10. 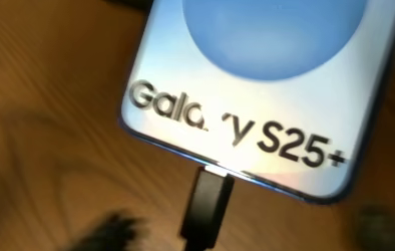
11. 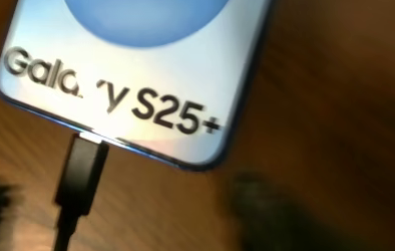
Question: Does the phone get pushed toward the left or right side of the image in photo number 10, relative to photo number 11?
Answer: right

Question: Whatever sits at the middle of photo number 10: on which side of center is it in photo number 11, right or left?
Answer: left

